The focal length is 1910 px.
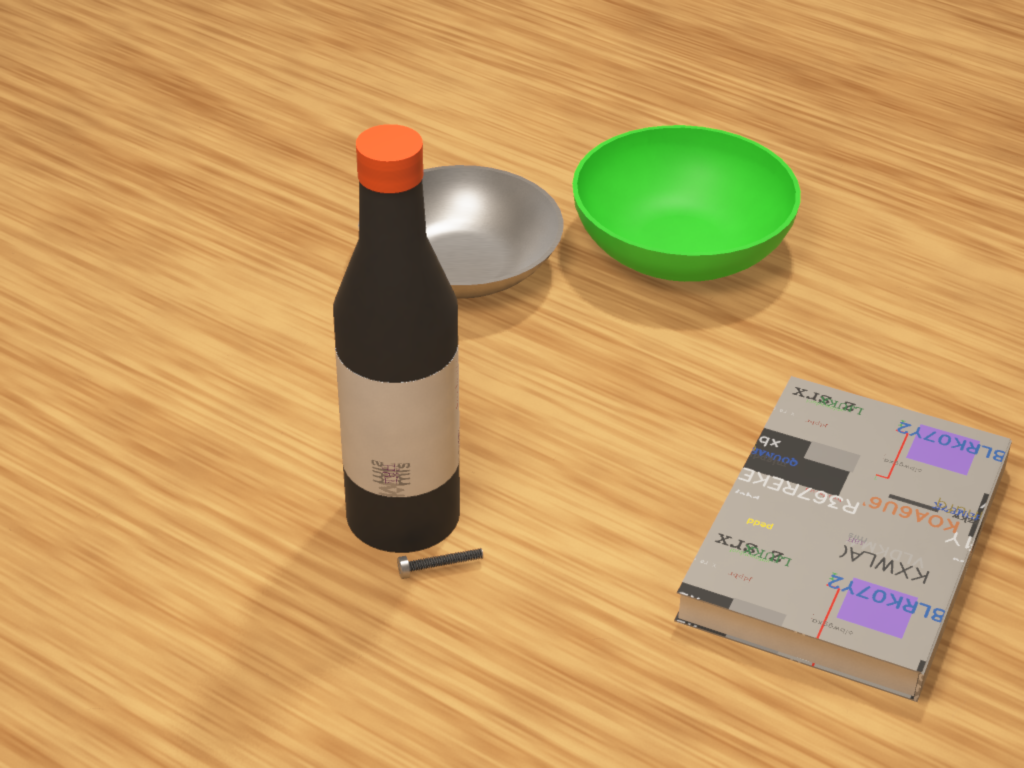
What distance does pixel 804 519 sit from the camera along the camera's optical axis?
3.197 feet

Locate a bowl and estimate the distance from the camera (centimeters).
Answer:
(685, 201), 121.4 centimeters

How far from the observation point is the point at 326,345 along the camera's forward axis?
111.0 cm

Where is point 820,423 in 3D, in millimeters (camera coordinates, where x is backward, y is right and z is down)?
(-1031, 167, 21)

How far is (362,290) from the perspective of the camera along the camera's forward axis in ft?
2.914

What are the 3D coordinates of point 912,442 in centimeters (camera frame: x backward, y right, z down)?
(-102.0, 21.4, 3.1)

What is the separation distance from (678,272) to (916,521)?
227mm

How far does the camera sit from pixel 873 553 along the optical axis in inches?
37.66

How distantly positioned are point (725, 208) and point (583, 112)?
5.90 inches

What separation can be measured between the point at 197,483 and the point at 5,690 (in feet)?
0.531

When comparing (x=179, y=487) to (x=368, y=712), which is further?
(x=179, y=487)

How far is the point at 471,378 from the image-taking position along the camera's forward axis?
108.9cm

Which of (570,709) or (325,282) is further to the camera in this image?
(325,282)

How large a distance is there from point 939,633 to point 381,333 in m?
0.304

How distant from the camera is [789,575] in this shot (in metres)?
0.944

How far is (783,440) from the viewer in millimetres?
1020

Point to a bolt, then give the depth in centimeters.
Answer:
[436, 561], 96.8 centimeters

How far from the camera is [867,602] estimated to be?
93.1 centimetres

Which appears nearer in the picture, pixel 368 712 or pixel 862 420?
pixel 368 712
